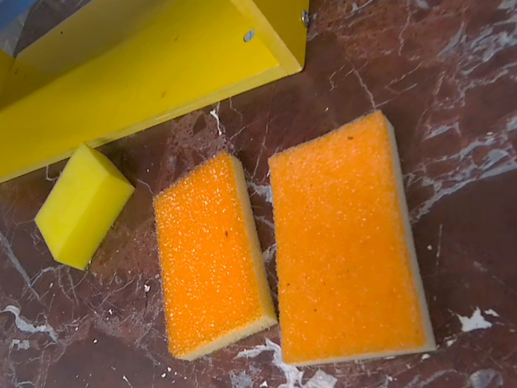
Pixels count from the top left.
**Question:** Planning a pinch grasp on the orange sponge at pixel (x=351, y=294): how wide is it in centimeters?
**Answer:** around 6.9 centimetres

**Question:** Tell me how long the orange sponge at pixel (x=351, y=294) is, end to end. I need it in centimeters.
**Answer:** around 11.3 centimetres

